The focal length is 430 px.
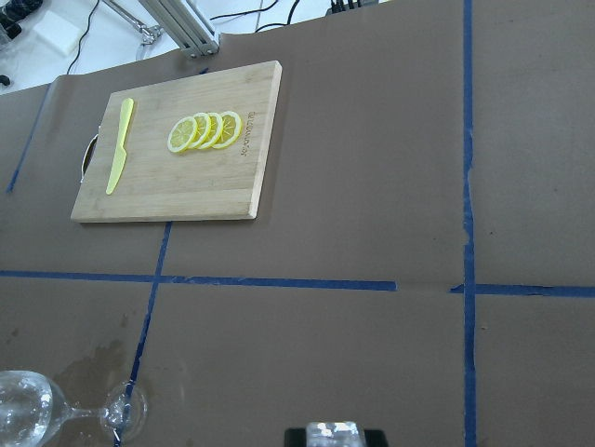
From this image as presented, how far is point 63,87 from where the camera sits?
0.85 metres

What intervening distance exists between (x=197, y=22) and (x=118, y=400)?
53.6 centimetres

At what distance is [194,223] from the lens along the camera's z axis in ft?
1.94

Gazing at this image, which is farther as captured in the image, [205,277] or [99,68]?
[99,68]

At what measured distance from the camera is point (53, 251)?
2.259 ft

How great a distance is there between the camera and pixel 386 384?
0.42 m

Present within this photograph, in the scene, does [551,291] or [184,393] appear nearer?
[551,291]

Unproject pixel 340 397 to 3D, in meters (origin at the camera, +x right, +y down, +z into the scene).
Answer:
(0.042, 0.176, 0.433)

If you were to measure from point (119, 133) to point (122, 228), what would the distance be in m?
0.16

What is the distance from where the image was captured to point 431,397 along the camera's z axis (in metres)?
0.40

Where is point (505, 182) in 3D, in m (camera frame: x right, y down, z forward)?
(0.214, -0.040, 0.444)

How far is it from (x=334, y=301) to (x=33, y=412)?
1.011 ft

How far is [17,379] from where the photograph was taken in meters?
0.40

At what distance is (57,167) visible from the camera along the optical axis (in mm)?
767

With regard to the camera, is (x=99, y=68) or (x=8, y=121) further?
(x=99, y=68)

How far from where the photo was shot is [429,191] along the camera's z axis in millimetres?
474

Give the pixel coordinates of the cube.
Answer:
(331, 430)

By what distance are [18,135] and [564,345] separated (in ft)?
3.19
